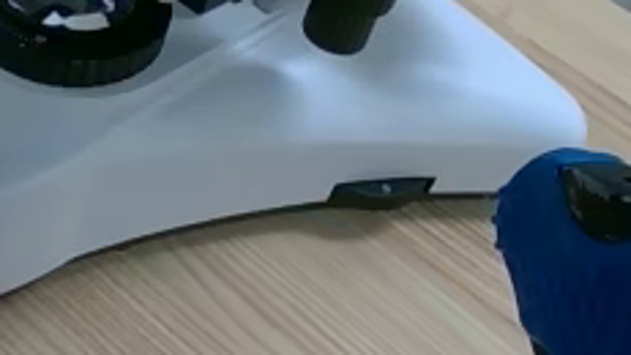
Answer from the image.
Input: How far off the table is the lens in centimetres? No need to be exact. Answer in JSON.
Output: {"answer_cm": 29}
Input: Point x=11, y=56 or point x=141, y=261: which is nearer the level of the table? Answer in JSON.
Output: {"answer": "point x=141, y=261"}
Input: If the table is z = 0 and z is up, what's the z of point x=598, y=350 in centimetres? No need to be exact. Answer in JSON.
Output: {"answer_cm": 22}
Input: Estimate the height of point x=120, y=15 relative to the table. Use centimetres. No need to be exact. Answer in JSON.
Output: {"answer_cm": 9}
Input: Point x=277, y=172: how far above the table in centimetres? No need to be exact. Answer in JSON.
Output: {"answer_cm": 3}
